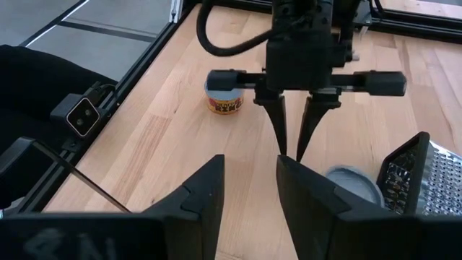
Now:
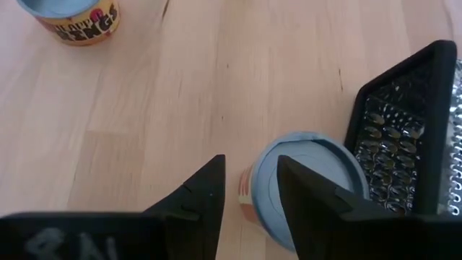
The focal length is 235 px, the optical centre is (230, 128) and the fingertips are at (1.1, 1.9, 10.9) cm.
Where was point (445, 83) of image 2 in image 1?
[421, 157]
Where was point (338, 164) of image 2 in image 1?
[368, 188]
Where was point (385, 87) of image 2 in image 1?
[397, 158]
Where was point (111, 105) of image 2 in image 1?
[236, 145]
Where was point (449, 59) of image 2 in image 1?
[425, 143]
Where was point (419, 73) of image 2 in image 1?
[412, 151]
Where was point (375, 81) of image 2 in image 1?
[392, 154]
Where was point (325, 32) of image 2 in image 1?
[361, 124]
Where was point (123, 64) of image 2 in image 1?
[243, 126]
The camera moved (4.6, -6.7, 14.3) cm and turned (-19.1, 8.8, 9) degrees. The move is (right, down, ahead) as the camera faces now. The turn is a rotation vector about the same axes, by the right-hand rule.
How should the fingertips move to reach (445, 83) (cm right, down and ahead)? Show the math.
Match in image 1: (421, 157)
Lens distortion: small
Corrected for the turn = (421, 157) rotated by (19.1, -8.8, -9) degrees = (368, 53)
Shift in x = 368 − 445 = -77 px
Pixels from centre = 368 − 230 = 138 px
Depth = (focal length × move right − pixels from centre × move ahead) / shift = (235 × 4.6 − 138 × 14.3) / (-77) = (1081 − 1973.4) / (-77) = -892.4 / (-77) = 11.6 cm
Right of the camera = (x − centre x) × depth / focal length = (445 − 230) × 11.6 / 235 = 10.6 cm
Down from the camera = (y − centre y) × depth / focal length = (83 − 128) × 11.6 / 235 = -2.2 cm
From the fingertips = (right, down, depth) − fingertips = (10.6, -2.2, 11.6) − (1.1, 1.9, 10.9) = (9.5, -4.1, 0.7) cm
Between the fingers? no
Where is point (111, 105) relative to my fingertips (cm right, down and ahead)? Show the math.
Match in image 1: (236, 145)
Lens distortion: small
Corrected for the turn = (236, 145) rotated by (19.1, -8.8, -9) degrees = (195, 67)
Shift in x = 195 − 111 = 84 px
Pixels from centre = 195 − 230 = -35 px
Depth = (focal length × move right − pixels from centre × move ahead) / shift = (235 × 4.6 − (-35) × 14.3) / 84 = (1081 − (-500.5)) / 84 = 1581.5 / 84 = 18.8 cm
Right of the camera = (x − centre x) × depth / focal length = (111 − 230) × 18.8 / 235 = -9.5 cm
Down from the camera = (y − centre y) × depth / focal length = (105 − 128) × 18.8 / 235 = -1.8 cm
From the fingertips = (right, down, depth) − fingertips = (-9.5, -1.8, 18.8) − (1.1, 1.9, 10.9) = (-10.6, -3.7, 7.9) cm
Between the fingers? no
